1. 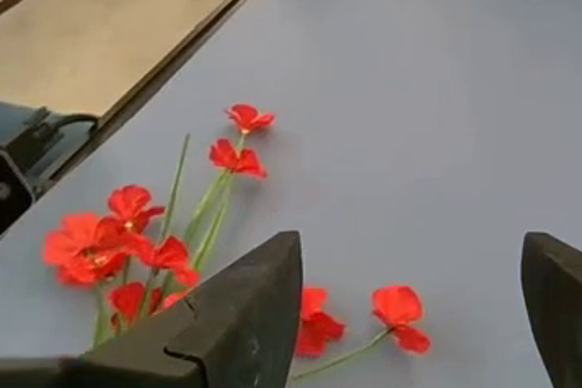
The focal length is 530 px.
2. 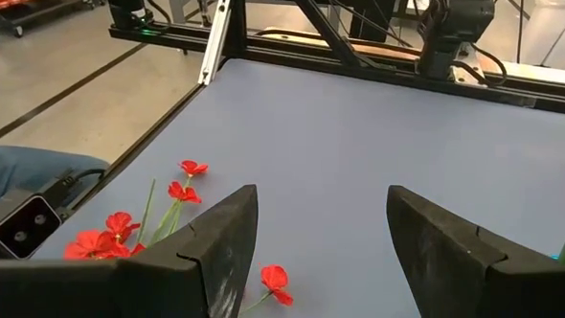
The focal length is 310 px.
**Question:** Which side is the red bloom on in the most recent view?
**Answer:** Left.

